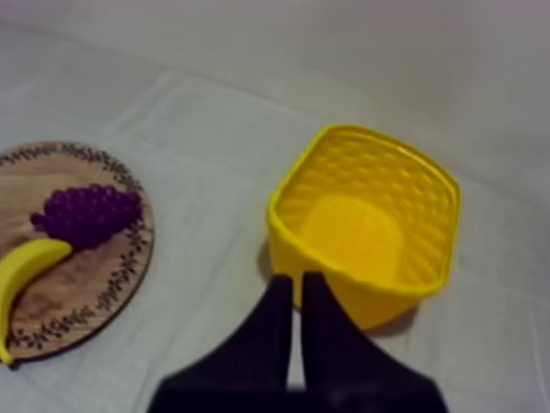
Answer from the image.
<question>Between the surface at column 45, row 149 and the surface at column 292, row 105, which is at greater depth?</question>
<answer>The farther one is the surface at column 292, row 105.</answer>
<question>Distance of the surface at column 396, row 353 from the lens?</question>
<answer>42.2 centimetres from the camera.</answer>
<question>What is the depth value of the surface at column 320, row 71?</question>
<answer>It's 63.7 centimetres away.</answer>
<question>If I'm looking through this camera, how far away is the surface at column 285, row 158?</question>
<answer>It's about 59.4 centimetres away.</answer>
